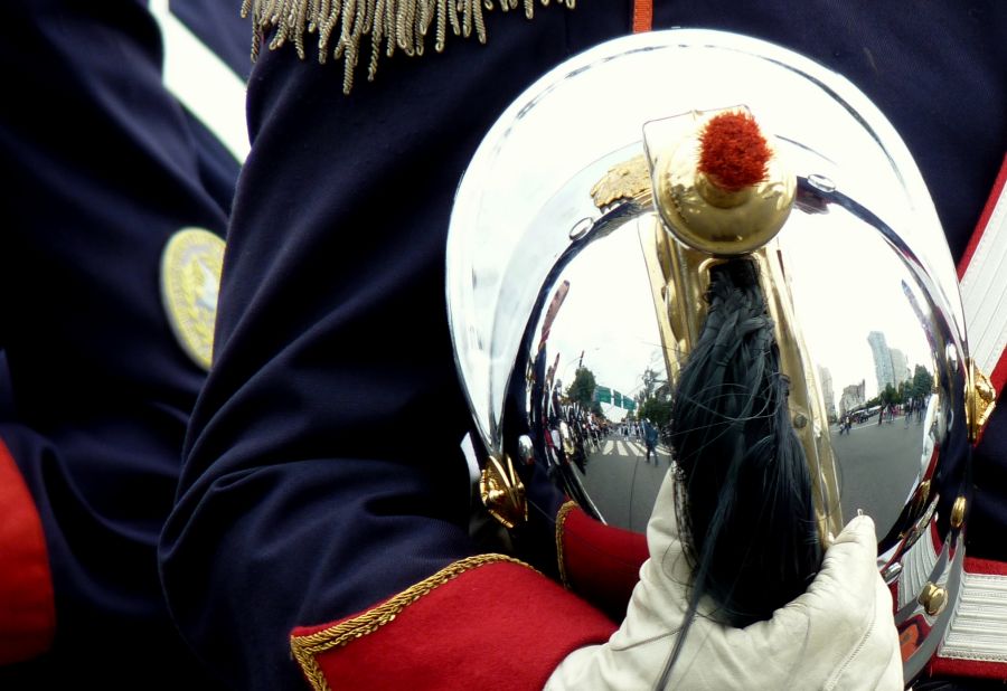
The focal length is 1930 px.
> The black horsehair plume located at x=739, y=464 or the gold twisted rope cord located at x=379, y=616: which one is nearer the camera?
The nearer one is the black horsehair plume.
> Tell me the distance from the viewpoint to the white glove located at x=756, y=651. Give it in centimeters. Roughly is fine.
It's roughly 79 cm from the lens.
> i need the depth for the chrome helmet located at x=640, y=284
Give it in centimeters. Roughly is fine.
Around 85 cm.
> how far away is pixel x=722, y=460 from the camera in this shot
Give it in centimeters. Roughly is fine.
77 cm from the camera.
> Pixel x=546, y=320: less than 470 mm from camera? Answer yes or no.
No
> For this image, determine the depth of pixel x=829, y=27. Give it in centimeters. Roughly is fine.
Somewhere near 99 cm.
